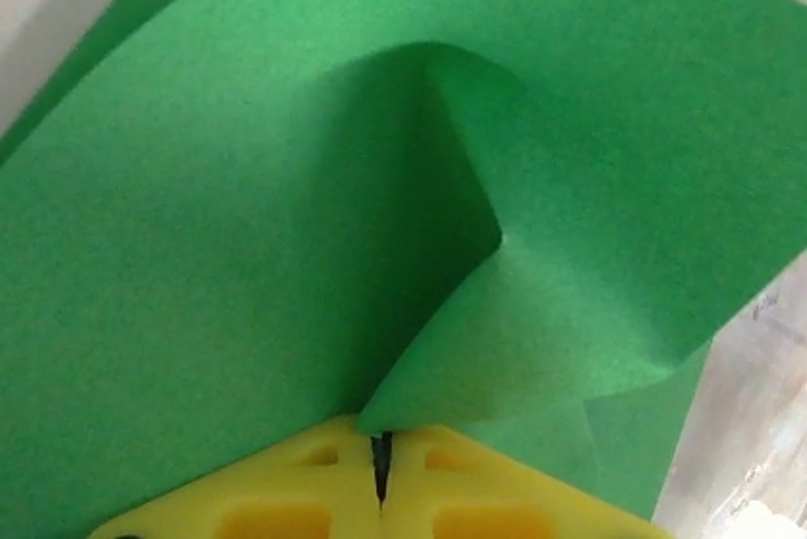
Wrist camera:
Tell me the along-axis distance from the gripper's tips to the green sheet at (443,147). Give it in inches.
I'd say 0.2 inches.
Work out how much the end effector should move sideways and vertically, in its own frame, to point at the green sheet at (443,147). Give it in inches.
Shift 0.2 inches to the right and 1.6 inches up.
